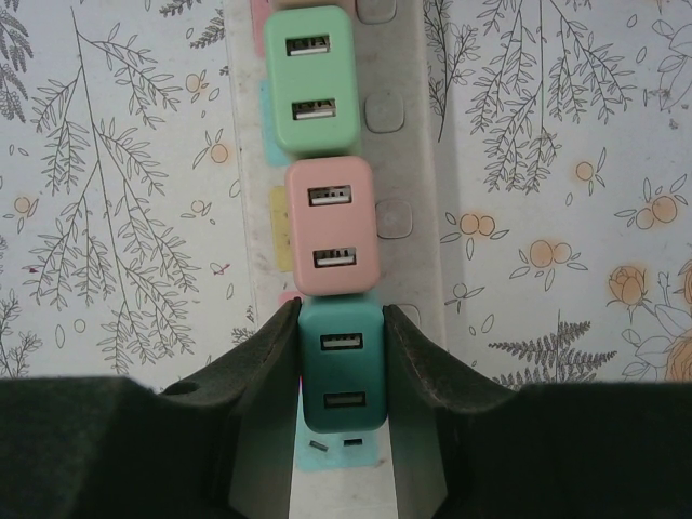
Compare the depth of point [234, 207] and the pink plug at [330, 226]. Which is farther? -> Point [234, 207]
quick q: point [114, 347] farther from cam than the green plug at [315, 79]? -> Yes
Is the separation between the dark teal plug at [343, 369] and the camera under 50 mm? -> No
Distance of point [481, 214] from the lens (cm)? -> ~19.8 cm
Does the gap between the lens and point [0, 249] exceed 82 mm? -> Yes
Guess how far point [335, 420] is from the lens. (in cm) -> ~12.5 cm
